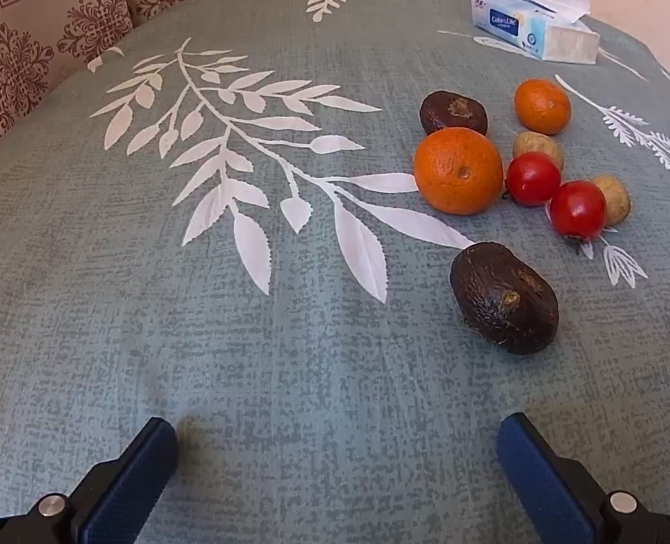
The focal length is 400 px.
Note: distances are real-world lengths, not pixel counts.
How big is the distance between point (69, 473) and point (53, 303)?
78mm

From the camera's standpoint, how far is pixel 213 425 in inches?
4.34

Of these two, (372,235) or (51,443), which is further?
(372,235)

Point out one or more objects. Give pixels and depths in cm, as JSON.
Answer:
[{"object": "dark avocado", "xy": [504, 297], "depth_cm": 10.9}, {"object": "grey-green leaf-print cloth", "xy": [276, 372], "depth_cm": 12.2}, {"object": "small orange", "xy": [542, 105], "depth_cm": 20.8}, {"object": "tissue pack", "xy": [536, 26], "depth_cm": 29.8}]

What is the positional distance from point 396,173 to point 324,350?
0.10 meters

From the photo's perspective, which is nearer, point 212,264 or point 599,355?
point 599,355

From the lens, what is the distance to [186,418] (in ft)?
0.36

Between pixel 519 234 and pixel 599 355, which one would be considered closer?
pixel 599 355

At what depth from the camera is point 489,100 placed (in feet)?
0.81

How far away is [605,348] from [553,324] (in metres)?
0.04

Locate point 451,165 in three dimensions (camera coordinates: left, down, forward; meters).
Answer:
(-0.047, -0.044, 0.152)

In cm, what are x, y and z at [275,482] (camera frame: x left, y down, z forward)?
(1.7, 5.9, 9.9)

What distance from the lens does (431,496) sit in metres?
0.10

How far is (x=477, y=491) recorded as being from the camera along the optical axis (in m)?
0.10

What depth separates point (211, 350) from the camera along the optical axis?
128 millimetres

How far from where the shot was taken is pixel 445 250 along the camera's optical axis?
16.0 cm

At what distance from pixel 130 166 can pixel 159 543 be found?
0.20m

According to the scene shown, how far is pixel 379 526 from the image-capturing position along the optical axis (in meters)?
0.09
